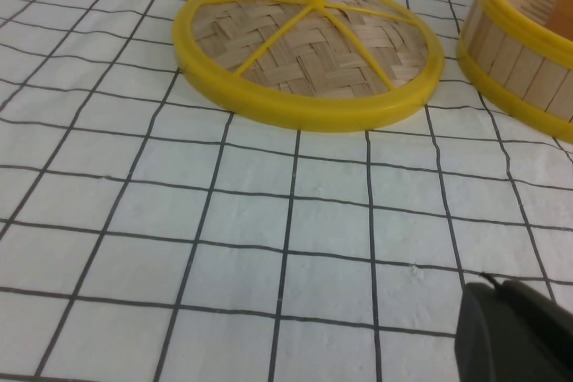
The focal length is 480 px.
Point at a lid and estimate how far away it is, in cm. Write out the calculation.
Pixel: (310, 58)
Opposite edges: (179, 66), (443, 66)
Size in the image = 443 - 179 = 264 px
Actual size ≈ 20.7 cm
Distance = focal length * actual size / size in the image = 480 * 20.7 / 264 = 37.6 cm
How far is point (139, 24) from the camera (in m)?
0.401
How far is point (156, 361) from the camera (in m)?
0.207
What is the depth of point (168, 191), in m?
0.275
